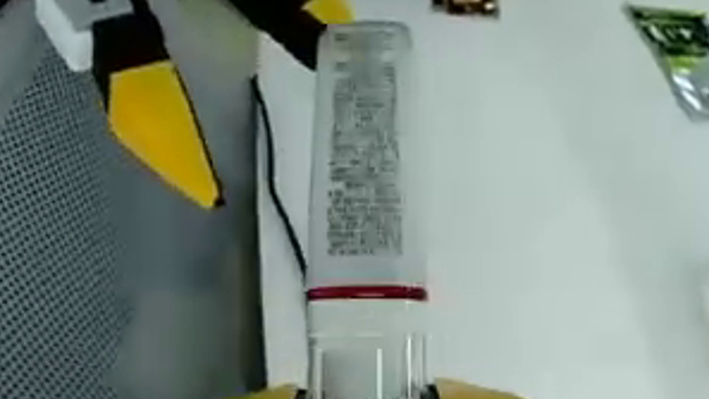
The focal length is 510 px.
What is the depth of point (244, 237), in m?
0.33
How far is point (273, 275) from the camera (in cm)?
29.9
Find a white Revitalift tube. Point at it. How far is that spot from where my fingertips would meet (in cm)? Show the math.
Where the fingertips would meet: pixel (411, 373), depth: about 12.8 cm
White Revitalift tube: pixel (368, 295), depth: about 11.1 cm
Forward = object depth - fingertip depth = 11.1 - 12.8 = -1.7 cm
Right of the fingertips: about -1.1 cm
Down from the fingertips: about -2.7 cm
Distance = sqrt(forward^2 + right^2 + down^2) = sqrt((-1.7)^2 + (-1.1)^2 + (-2.7)^2) = 3.4 cm
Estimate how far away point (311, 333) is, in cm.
10.8
